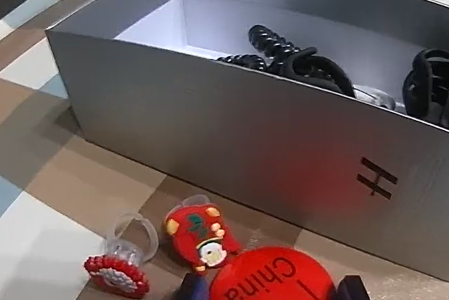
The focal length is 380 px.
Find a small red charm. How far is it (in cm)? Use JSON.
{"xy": [204, 241], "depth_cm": 12.5}
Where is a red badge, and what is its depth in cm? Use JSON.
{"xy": [269, 299], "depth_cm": 11.9}
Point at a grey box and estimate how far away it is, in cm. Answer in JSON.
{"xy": [296, 151], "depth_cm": 11.7}
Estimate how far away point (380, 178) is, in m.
0.11
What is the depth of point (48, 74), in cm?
21.7
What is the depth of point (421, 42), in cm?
16.3
